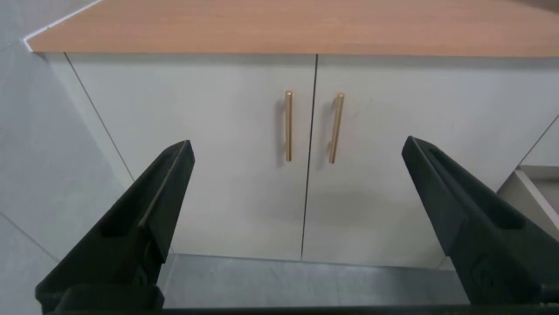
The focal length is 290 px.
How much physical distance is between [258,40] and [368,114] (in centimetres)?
21.5

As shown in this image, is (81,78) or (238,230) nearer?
(81,78)

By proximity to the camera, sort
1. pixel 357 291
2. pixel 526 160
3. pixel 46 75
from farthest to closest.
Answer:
pixel 357 291
pixel 526 160
pixel 46 75

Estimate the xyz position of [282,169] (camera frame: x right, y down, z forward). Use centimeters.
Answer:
(0.6, 2.1, 58.2)

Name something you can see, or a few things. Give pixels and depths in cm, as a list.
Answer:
- cabinet doors [311,175]: 59.0 cm

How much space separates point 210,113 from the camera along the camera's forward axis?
1.611ft

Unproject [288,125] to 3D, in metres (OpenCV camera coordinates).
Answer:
(0.015, -0.055, 0.473)

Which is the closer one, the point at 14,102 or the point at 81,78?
the point at 14,102

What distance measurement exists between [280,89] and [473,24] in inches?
12.69

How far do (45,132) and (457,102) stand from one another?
2.186ft

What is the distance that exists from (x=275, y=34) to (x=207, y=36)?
0.098 meters

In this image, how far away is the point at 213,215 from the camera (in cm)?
71.0

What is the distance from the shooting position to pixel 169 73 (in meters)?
0.440

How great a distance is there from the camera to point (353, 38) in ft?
1.279

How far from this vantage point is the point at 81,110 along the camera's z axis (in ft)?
1.674

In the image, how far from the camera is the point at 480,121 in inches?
18.66

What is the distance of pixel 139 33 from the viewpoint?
0.427 metres

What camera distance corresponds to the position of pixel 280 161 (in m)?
0.566
